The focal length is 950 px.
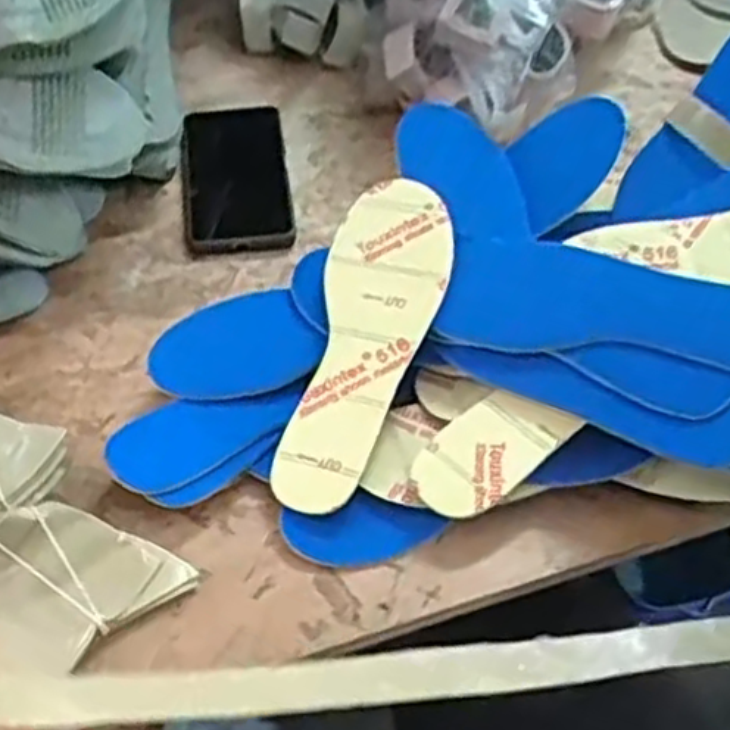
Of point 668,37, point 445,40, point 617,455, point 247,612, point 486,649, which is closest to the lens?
point 486,649

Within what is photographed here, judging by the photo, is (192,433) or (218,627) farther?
(192,433)

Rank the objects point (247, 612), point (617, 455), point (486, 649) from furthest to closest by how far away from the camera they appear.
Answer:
point (617, 455) → point (247, 612) → point (486, 649)

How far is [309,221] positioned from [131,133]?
0.145 meters

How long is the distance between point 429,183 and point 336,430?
6.82 inches

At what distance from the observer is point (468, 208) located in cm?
61.2

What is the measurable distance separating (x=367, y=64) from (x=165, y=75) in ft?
0.567

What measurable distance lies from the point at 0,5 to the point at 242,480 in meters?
0.306

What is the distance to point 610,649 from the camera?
47.3cm

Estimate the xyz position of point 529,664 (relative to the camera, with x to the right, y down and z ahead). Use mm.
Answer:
(78, 143, 447)

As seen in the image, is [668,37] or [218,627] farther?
[668,37]

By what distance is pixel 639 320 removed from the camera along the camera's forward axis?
1.821 ft

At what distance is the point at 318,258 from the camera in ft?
2.030

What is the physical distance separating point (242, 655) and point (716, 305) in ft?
1.036

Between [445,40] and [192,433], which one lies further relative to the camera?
[445,40]

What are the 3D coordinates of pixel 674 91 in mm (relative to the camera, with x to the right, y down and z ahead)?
(243, -210, 858)

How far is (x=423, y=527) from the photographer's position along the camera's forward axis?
1.743 ft

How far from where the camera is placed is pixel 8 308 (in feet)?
2.094

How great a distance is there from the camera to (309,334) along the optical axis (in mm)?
594

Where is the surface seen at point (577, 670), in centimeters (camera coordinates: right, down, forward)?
(10.3, 14.8, 45.6)

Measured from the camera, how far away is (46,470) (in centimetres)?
50.6

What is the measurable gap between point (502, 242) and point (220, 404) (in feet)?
0.631

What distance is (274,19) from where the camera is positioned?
2.873 feet
